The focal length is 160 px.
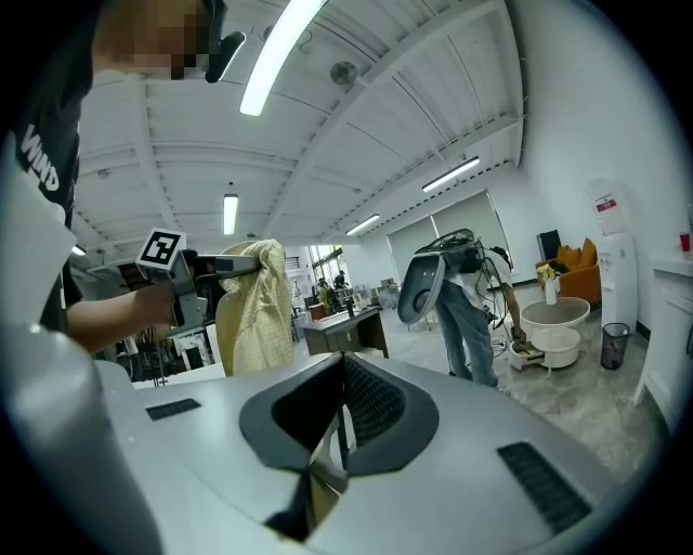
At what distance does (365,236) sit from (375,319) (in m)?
3.735

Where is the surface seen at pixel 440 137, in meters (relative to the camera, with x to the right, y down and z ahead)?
(1.409, -2.102, 1.843)

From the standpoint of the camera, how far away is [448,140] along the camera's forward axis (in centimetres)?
190.9

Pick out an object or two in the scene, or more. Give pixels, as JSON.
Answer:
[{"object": "garment", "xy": [255, 309]}]

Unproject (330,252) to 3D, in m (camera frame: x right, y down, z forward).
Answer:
(-0.477, -0.677, 4.658)

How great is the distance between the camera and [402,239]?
14.948 ft

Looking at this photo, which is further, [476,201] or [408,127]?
[476,201]

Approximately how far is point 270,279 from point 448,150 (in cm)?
328.0

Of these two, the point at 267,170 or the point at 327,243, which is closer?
the point at 267,170

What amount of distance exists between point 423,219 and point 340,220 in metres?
2.256

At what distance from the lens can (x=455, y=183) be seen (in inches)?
127.60

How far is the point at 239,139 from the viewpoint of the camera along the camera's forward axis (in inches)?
51.11

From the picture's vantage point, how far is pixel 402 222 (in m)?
4.449

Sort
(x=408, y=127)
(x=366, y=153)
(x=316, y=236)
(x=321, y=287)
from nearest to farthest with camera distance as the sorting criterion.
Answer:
(x=408, y=127) < (x=366, y=153) < (x=321, y=287) < (x=316, y=236)

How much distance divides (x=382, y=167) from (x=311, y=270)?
324.8cm

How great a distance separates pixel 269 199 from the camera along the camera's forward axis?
2.576 metres

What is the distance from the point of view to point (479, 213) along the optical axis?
3164 millimetres

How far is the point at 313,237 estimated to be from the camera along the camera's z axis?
4522mm
